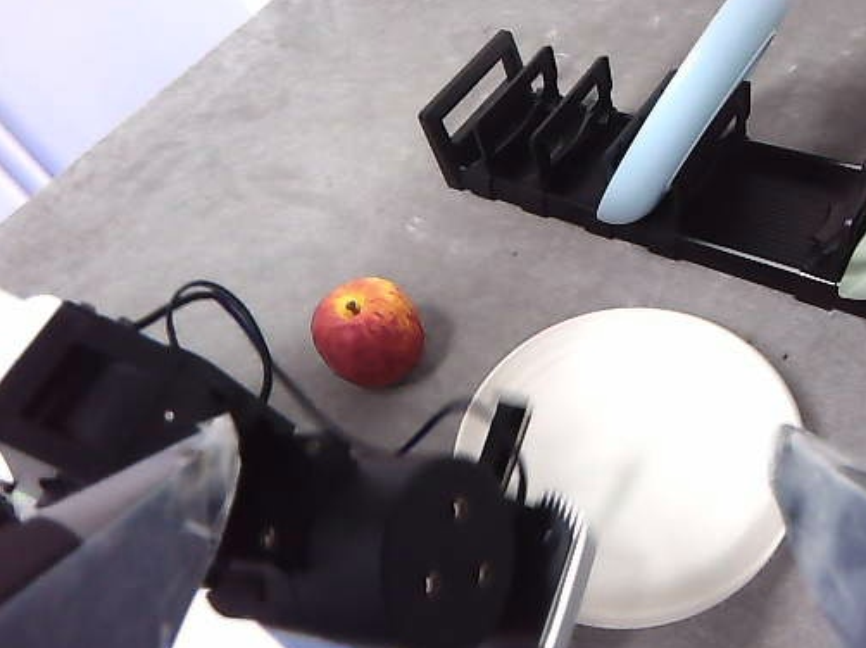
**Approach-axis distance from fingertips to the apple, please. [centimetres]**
About 35.2 cm, forward only.

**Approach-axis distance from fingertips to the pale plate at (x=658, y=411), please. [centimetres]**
About 31.1 cm, forward only.

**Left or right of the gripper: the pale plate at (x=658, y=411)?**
Right, as far as I can tell.

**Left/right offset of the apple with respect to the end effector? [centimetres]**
9.3 cm left to line up with the apple.

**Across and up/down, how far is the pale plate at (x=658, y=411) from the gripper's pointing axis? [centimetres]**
Move 9.4 cm right and 17.1 cm down.

